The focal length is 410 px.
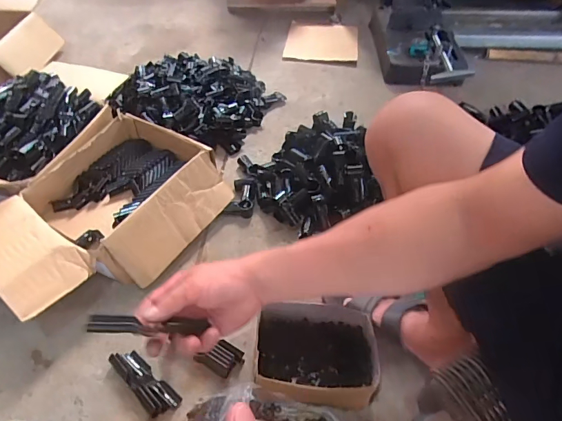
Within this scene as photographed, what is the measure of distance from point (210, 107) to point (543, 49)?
4.307ft

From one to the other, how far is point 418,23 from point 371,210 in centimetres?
135.0

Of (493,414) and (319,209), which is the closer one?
(493,414)

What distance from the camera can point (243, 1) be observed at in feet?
5.671

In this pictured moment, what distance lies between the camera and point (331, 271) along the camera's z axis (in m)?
0.456

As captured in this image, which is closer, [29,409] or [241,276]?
[241,276]

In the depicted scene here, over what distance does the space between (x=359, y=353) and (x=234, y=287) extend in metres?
0.384

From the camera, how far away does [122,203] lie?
0.921m

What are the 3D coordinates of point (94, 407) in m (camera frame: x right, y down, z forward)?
(-0.319, 0.335, 0.686)

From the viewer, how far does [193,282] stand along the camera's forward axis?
0.447m

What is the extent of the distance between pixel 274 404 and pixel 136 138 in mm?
710

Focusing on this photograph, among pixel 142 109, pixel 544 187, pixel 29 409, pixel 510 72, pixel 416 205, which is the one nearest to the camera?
pixel 544 187

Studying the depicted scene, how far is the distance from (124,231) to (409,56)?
109.3 cm

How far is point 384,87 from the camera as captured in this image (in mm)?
1358

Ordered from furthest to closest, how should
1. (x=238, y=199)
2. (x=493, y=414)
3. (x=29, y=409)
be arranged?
1. (x=238, y=199)
2. (x=29, y=409)
3. (x=493, y=414)

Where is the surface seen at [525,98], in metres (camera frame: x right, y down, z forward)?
(0.880, -0.405, 1.509)

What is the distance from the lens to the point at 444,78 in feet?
4.156

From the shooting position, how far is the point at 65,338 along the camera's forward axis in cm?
76.7

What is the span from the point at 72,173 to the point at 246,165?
0.423 metres

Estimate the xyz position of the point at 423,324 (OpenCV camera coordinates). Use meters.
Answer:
(0.238, 0.190, 0.703)

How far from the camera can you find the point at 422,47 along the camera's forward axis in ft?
4.504

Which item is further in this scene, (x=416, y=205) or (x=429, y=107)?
(x=429, y=107)

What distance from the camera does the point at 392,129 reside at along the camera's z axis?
534mm
